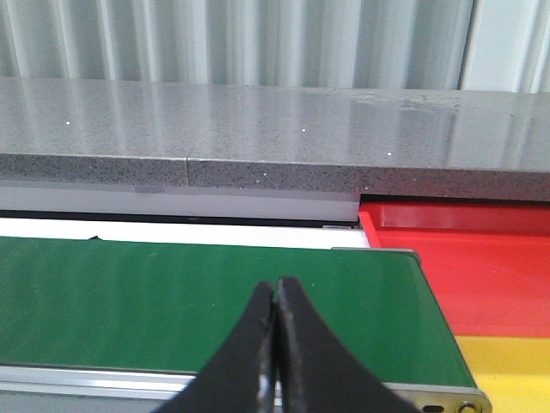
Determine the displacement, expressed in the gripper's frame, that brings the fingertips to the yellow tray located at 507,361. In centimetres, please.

Right: 18.1 cm; down: 17.0 cm; forward: 17.4 cm.

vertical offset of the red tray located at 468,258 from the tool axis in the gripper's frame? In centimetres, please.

Down: 17.2 cm.

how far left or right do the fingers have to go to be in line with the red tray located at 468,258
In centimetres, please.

Right: 22.4 cm.

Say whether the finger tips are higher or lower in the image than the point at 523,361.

Higher.

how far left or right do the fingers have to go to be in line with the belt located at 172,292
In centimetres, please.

Left: 8.0 cm.

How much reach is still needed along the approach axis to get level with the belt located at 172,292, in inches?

Approximately 7.0 in.

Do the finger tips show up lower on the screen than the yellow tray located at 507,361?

No.

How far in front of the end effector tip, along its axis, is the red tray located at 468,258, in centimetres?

Approximately 34.6 cm.

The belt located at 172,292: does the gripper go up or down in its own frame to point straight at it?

Down.

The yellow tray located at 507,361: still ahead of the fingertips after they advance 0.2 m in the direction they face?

No.

